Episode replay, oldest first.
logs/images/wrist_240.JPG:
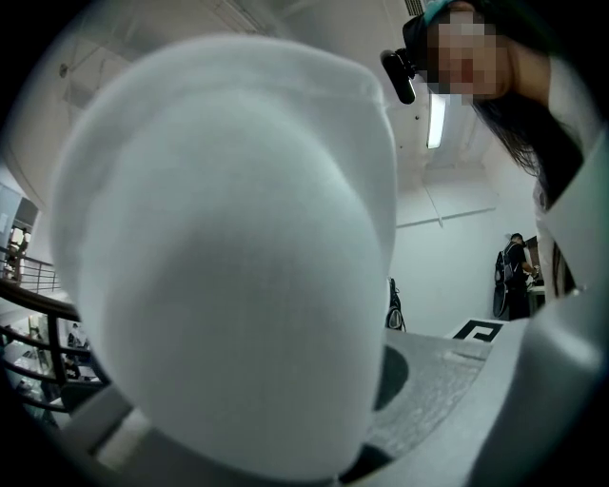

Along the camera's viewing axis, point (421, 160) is 211 cm out.
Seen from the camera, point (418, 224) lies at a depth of 203 cm.
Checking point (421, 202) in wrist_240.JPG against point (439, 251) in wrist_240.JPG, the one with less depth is point (439, 251) in wrist_240.JPG.
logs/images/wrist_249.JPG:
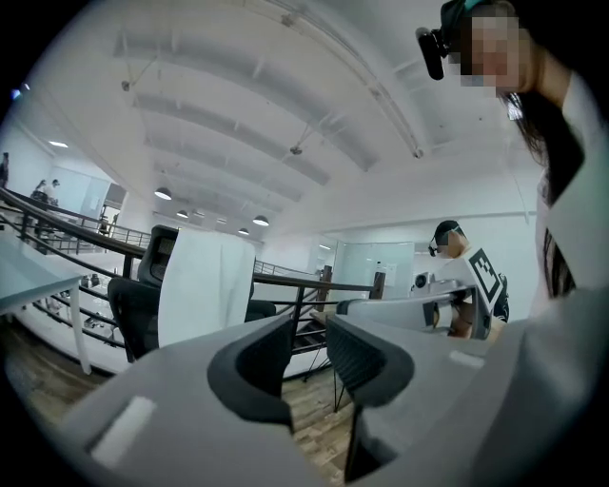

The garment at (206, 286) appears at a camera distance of 23 cm.
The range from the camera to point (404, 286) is 346 cm.
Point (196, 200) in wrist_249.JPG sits 554 cm from the camera.
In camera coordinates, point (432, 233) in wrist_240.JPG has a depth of 188 cm.
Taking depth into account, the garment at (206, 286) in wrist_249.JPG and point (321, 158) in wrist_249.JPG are 372 cm apart.
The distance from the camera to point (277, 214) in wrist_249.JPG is 652 cm.
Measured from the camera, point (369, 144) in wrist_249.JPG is 235 cm away.
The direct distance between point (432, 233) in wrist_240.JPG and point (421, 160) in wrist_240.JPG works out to 151 cm.
